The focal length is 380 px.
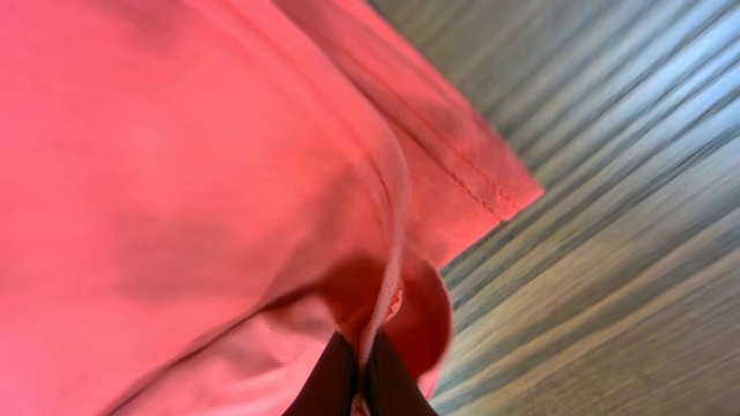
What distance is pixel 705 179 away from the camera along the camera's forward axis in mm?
114

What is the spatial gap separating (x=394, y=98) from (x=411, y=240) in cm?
4.3

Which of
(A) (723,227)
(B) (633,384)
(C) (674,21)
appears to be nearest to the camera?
(C) (674,21)

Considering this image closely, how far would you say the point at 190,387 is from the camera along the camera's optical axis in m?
0.138

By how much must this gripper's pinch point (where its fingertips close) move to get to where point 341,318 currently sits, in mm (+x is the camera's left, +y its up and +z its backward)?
(8, -2, -30)

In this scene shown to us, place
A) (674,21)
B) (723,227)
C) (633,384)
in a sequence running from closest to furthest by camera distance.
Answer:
1. (674,21)
2. (723,227)
3. (633,384)

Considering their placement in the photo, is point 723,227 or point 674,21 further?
point 723,227

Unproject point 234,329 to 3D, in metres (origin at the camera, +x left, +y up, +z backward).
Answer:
(0.046, -0.043, -0.131)

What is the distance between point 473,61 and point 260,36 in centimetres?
5.8

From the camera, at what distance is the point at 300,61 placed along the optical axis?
0.100m

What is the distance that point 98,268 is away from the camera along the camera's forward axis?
0.126 m

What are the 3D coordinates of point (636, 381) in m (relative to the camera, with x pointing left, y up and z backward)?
(-0.107, -0.070, -0.148)

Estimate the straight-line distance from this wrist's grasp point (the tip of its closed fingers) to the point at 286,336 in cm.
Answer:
4.5

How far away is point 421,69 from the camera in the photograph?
10.2 centimetres

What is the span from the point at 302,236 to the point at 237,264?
0.024 meters

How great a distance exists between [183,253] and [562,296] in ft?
0.431

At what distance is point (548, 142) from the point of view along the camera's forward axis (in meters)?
0.112

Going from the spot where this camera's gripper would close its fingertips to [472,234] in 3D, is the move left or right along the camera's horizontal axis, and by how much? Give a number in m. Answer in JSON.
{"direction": "right", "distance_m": 0.033}

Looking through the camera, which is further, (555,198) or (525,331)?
(525,331)

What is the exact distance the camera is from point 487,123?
0.361ft

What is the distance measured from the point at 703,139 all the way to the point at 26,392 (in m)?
0.245

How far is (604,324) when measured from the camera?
5.41 inches

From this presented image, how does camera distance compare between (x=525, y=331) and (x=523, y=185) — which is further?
(x=525, y=331)

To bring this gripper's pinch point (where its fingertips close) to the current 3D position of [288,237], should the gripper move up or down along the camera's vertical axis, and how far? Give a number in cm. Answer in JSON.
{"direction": "up", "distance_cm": 2.5}

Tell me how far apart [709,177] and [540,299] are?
6.4 cm

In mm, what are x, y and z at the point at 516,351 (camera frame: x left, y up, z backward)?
(-58, -56, -144)

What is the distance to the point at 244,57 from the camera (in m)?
0.101
